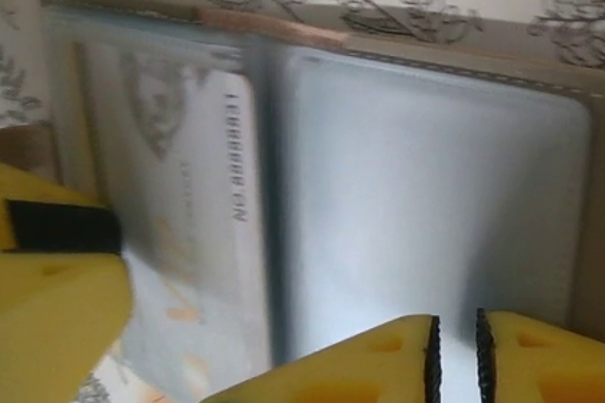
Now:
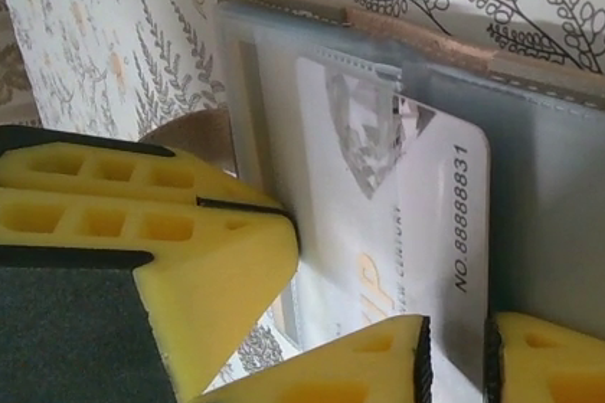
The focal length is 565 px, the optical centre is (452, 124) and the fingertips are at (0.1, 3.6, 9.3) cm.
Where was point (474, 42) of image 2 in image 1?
[331, 27]
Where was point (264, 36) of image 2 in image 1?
[106, 37]
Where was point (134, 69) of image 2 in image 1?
out of view
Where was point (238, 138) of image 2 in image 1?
[66, 150]
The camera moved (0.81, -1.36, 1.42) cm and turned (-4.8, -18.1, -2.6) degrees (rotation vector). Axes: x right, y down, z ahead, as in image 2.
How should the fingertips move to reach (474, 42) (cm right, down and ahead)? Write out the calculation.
In image 1: (331, 27)
Lens distortion: small
Without the rotation = (331, 27) rotated by (4.8, 18.1, 2.6) degrees = (517, -22)
Disparity in y = -22 − 42 = -64 px
Pixels from centre = -22 − 124 = -146 px
Depth = (focal length × move down − pixels from centre × move ahead) / disparity = (565 × (-1.36) − (-146) × 1.42) / (-64) = (-768.4 − (-207.32)) / (-64) = -561.08 / (-64) = 8.8 cm
Right of the camera = (x − centre x) × depth / focal length = (474 − 452) × 8.8 / 565 = 0.3 cm
Down from the camera = (y − centre y) × depth / focal length = (42 − 124) × 8.8 / 565 = -1.3 cm
From the fingertips = (right, down, depth) − fingertips = (0.3, -1.3, 8.8) − (0.1, 3.6, 9.3) = (0.2, -4.9, -0.5) cm
Would closing now pinch that exact spot? no
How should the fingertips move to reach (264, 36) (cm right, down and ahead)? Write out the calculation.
In image 1: (106, 37)
Lens distortion: small
Without the rotation = (106, 37) rotated by (4.8, 18.1, 2.6) degrees = (319, -9)
Disparity in x = 319 − 264 = 55 px
Pixels from centre = 319 − 452 = -133 px
Depth = (focal length × move right − pixels from centre × move ahead) / disparity = (565 × 0.81 − (-133) × 1.42) / 55 = (457.65 − (-188.86)) / 55 = 646.51 / 55 = 11.8 cm
Right of the camera = (x − centre x) × depth / focal length = (264 − 452) × 11.8 / 565 = -3.9 cm
Down from the camera = (y − centre y) × depth / focal length = (36 − 124) × 11.8 / 565 = -1.8 cm
From the fingertips = (right, down, depth) − fingertips = (-3.9, -1.8, 11.8) − (0.1, 3.6, 9.3) = (-4.0, -5.4, 2.5) cm
Would closing now pinch that exact spot? no
